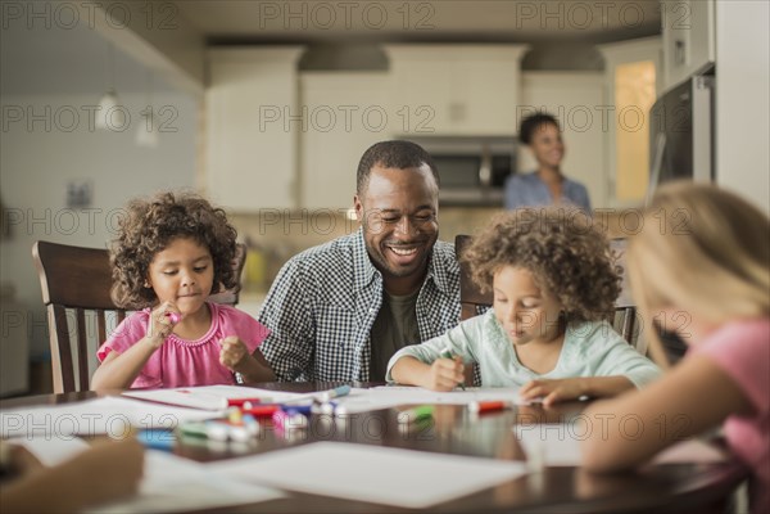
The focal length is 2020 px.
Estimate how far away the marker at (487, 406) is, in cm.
273.4
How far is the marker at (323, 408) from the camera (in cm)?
273.7
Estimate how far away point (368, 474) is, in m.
2.131
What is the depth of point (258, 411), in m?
2.690
